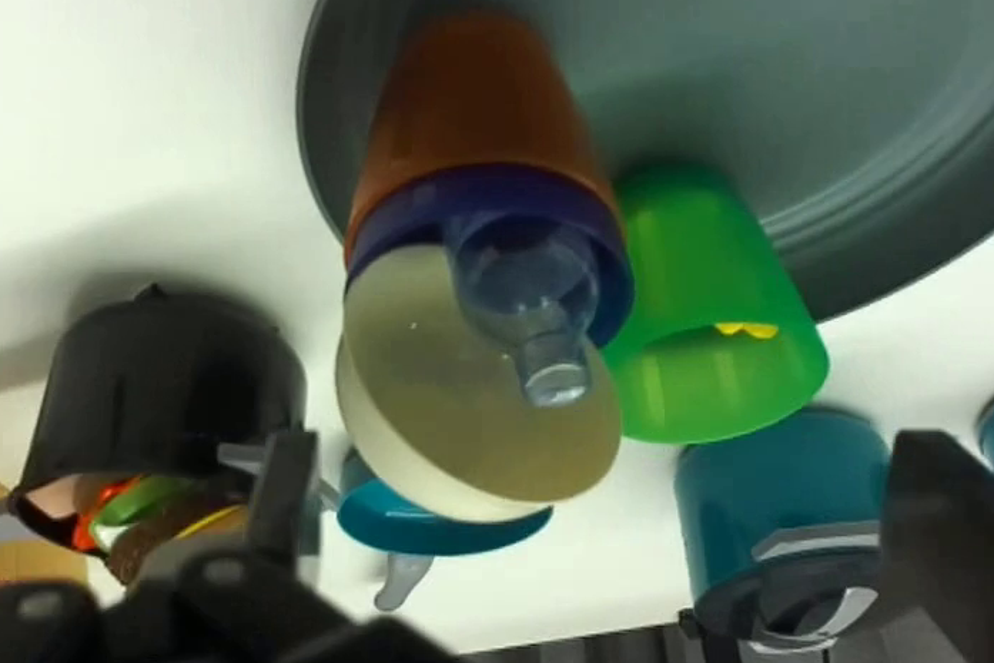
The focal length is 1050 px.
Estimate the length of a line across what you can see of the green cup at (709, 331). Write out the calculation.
Actual size ≈ 10.1 cm
Edges: (667, 166), (737, 438)
Size in pixels = sqrt((737 - 667)^2 + (438 - 166)^2) = 281 px
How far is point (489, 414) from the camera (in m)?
0.254
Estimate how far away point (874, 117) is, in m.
0.352
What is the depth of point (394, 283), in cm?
26.0
